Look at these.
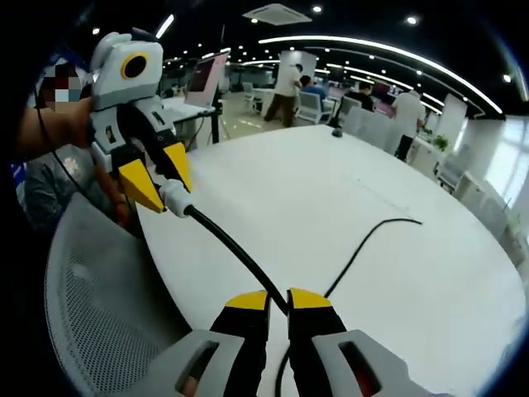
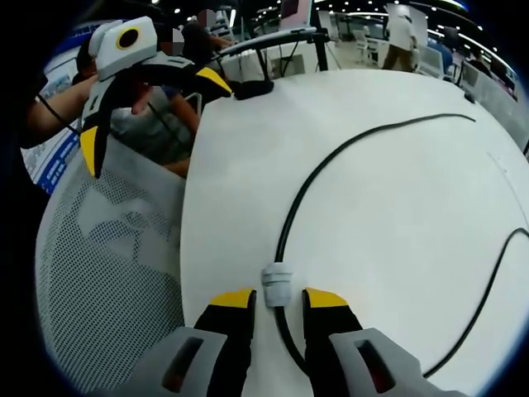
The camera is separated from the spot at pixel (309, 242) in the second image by 0.5 feet.
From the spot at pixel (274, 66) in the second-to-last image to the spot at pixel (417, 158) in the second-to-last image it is 16.7 feet.
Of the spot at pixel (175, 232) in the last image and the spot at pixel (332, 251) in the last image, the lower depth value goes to the spot at pixel (332, 251) in the last image.
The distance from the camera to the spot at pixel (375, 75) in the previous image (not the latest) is 12.3 feet.
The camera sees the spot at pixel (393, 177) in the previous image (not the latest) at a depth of 2.1 feet.
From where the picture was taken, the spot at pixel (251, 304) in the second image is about 0.3 feet away.
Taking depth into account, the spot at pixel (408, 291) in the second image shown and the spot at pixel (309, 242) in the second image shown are 0.3 feet apart.
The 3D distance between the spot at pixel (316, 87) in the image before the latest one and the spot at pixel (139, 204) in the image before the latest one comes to 9.5 feet.
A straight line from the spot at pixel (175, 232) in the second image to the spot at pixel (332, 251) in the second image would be 0.6 feet long.
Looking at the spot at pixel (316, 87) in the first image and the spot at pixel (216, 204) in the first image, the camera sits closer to the spot at pixel (216, 204) in the first image.
